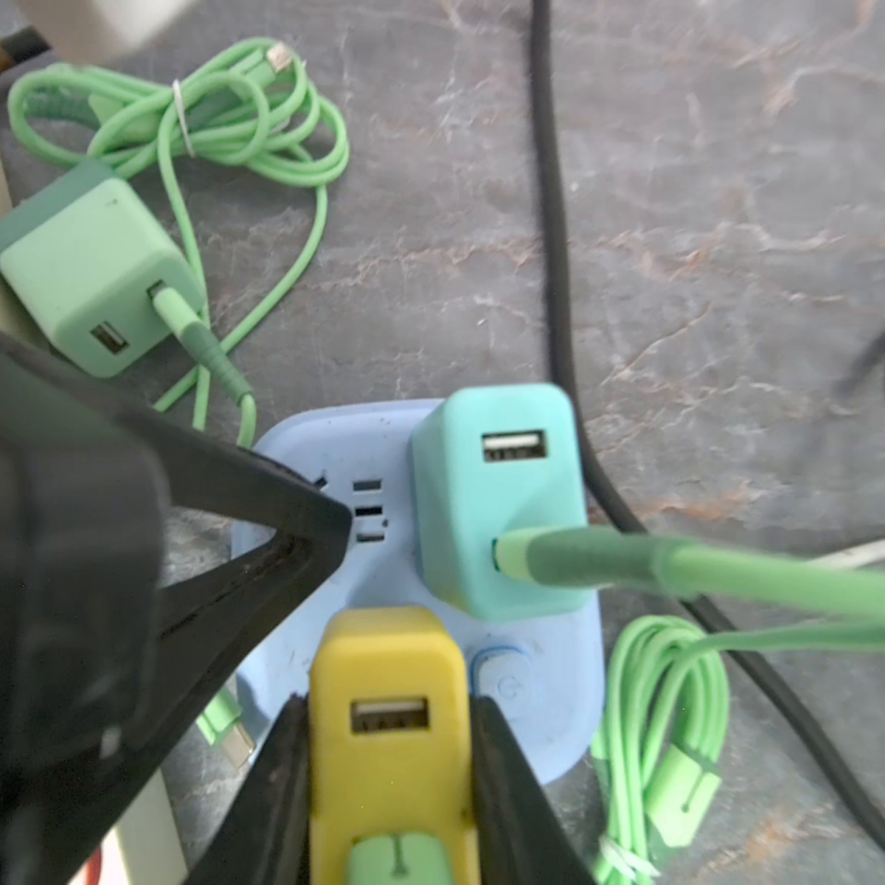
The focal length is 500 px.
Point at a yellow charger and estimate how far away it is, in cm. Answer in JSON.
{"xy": [387, 702], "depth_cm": 7.6}
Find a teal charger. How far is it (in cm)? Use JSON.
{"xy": [495, 459], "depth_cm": 9.1}
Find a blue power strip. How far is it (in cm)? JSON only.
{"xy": [535, 661], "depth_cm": 12.5}
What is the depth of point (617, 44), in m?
0.200
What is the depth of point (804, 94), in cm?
20.6
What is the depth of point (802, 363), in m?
0.187
